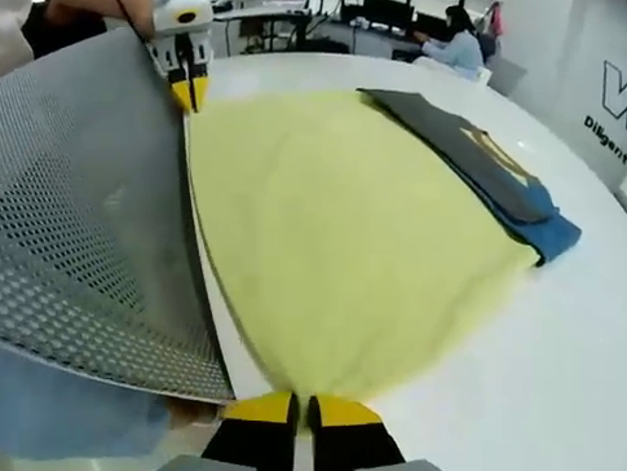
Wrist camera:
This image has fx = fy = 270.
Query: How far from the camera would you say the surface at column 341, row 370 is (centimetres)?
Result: Approx. 12.0 centimetres.
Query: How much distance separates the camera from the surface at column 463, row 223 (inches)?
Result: Approx. 8.2 inches.
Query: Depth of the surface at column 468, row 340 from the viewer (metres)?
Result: Approx. 0.137 metres.
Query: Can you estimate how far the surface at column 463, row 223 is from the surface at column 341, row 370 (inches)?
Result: Approx. 6.4 inches.
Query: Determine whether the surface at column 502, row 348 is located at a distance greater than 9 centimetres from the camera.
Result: Yes.
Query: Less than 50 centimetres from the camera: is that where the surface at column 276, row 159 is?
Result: Yes.
